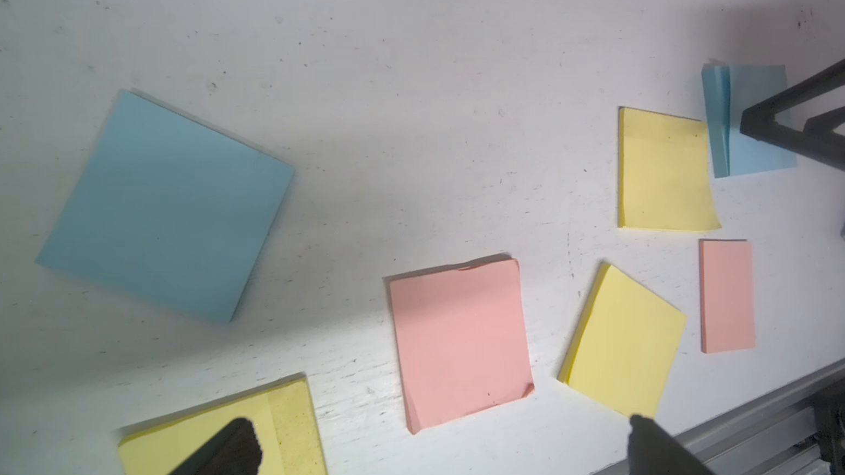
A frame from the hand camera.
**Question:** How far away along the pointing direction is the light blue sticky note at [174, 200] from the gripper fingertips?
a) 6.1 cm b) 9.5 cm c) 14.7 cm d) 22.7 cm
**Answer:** b) 9.5 cm

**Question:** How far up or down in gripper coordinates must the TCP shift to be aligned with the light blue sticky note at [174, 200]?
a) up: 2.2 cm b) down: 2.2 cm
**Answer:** a) up: 2.2 cm

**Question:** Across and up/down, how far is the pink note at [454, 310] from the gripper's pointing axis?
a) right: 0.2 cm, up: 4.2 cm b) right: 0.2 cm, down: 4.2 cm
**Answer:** b) right: 0.2 cm, down: 4.2 cm

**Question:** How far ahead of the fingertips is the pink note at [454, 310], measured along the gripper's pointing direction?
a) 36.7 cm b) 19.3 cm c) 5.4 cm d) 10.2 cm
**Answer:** d) 10.2 cm

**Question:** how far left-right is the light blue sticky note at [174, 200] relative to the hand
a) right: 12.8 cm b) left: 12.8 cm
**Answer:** b) left: 12.8 cm

